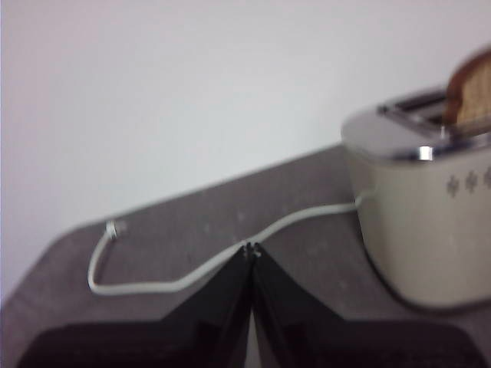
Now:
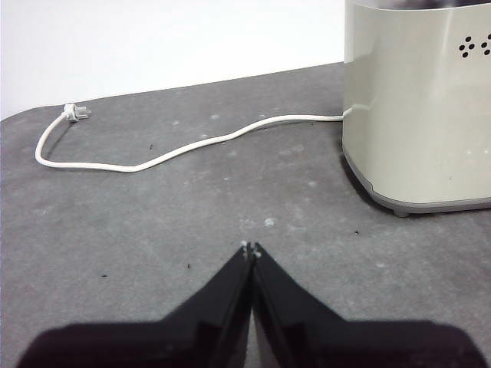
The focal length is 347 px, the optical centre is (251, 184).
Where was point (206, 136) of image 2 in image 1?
[237, 239]
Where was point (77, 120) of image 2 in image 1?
[119, 239]
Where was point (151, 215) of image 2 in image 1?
hidden
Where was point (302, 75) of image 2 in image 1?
[313, 159]
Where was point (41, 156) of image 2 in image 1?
[94, 282]
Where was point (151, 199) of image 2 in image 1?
hidden
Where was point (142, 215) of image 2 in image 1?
hidden
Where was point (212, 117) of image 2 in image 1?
[238, 217]
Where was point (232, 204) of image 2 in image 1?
hidden
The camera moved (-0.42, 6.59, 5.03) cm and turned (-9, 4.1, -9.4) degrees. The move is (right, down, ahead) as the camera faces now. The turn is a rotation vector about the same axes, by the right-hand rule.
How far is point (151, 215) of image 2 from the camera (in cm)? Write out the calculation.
Match in image 1: hidden, so can't triangulate
Estimated depth: about 37.2 cm
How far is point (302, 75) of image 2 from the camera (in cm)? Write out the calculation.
Match in image 1: (313, 159)
Lens distortion: small
Without the rotation = (313, 159) rotated by (9, -4.1, 9.4) degrees = (297, 113)
Parallax in y = 113 - 75 = 38 px
Pixels from centre = 113 - 184 = -71 px
Depth = (focal length * move down - pixels from centre * move ahead) / parallax = (347 * 6.59 - (-71) * 5.03) / 38 = (2286.73 - (-357.13)) / 38 = 2643.86 / 38 = 69.6 cm
